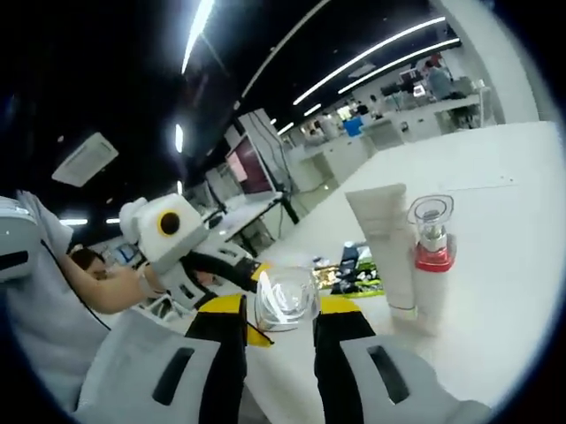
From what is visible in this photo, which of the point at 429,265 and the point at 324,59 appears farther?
the point at 324,59

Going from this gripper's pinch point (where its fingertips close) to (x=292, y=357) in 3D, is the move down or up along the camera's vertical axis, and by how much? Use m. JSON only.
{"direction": "down", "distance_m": 0.163}

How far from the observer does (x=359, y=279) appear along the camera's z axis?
297 millimetres

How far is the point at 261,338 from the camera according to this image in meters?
0.11

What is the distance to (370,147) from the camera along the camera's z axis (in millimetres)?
2172

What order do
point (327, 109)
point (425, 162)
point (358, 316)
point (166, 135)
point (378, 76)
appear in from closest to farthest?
point (358, 316) → point (425, 162) → point (166, 135) → point (378, 76) → point (327, 109)

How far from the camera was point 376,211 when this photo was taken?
0.15 m

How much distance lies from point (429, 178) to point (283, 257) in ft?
1.68

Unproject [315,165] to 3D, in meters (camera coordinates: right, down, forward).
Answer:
(0.718, -0.970, 3.691)

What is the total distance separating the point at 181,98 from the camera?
27.07 inches

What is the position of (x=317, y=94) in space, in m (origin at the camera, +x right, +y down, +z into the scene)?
(1.044, -3.258, 4.350)

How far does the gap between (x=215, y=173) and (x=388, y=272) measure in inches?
209.02

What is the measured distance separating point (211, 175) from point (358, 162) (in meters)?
3.95

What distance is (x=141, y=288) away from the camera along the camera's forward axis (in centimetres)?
21.2

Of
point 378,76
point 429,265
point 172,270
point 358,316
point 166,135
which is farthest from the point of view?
point 378,76

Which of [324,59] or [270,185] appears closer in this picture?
[270,185]

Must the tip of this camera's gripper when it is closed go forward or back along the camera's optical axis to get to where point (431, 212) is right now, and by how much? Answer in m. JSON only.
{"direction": "back", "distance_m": 0.022}

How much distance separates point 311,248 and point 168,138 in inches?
139.38

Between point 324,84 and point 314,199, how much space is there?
3381mm

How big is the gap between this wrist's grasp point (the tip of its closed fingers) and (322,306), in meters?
0.04

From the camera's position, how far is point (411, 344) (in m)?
0.14

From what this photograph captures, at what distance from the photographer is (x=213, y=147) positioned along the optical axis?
0.73 metres

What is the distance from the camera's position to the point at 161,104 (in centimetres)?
199.1

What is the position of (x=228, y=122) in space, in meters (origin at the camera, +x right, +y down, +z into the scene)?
(-0.168, -0.297, 0.547)

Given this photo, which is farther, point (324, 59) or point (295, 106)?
point (295, 106)

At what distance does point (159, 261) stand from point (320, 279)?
0.30 meters

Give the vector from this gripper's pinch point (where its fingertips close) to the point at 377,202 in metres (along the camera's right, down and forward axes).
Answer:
(0.070, -0.064, 0.015)
